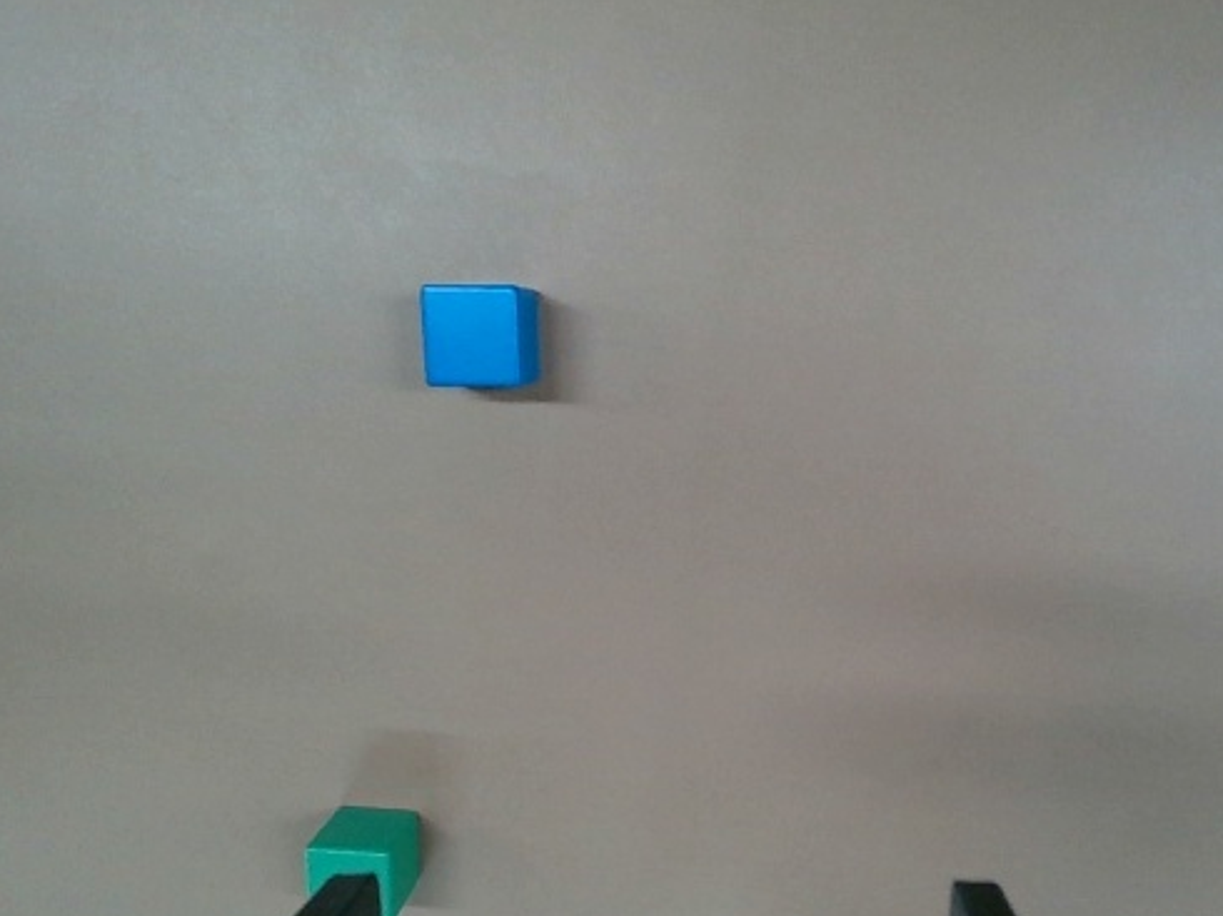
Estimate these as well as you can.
Question: To hold on to the green cube at (x=375, y=842) for as long as possible while panning, which way should the camera go, right or left?
Options: left | right
Answer: left

Question: If you index the photo as a matrix with rows counted from the top, does the green cube at (x=375, y=842) sit in an earlier row than the blue block at (x=480, y=325)?
Options: yes | no
Answer: no

